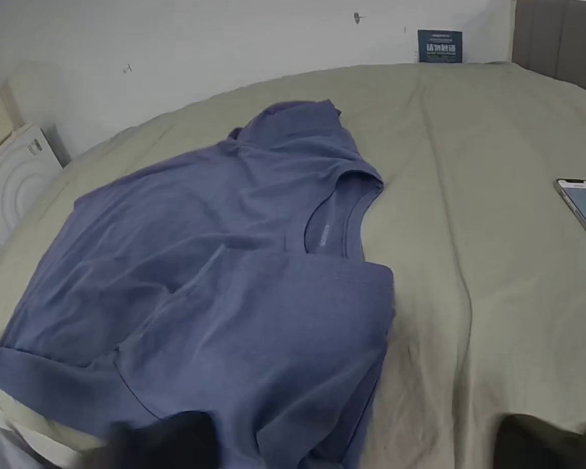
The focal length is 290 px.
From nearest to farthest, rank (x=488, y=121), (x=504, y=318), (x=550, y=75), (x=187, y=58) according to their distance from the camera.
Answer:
(x=504, y=318), (x=488, y=121), (x=550, y=75), (x=187, y=58)

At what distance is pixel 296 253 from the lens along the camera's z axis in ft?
0.845

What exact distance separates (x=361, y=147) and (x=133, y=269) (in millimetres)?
326

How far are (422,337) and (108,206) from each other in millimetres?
573

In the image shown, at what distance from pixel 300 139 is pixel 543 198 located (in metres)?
0.328

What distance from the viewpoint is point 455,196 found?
27.2cm

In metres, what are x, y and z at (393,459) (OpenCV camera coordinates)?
(0.053, 0.130, 0.125)

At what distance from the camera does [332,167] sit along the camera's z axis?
33.5cm

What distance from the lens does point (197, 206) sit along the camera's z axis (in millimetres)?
368

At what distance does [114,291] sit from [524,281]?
1.312 ft

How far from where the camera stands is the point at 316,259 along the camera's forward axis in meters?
0.250

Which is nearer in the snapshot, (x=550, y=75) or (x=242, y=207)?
(x=242, y=207)

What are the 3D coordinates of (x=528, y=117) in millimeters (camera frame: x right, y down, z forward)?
(403, -239, 380)

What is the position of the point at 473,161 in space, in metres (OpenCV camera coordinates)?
(0.222, -0.103, 0.312)

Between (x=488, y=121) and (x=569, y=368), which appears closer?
(x=569, y=368)

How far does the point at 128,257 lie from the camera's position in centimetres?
32.6

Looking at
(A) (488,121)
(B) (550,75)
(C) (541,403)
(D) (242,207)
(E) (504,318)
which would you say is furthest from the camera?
(B) (550,75)

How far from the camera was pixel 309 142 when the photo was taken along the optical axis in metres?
0.395

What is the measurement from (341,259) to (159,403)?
0.674ft

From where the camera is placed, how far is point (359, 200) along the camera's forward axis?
301mm

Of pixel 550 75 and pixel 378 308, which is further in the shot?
pixel 550 75

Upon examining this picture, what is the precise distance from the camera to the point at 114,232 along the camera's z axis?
1.333 feet

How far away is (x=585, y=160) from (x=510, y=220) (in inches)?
9.46
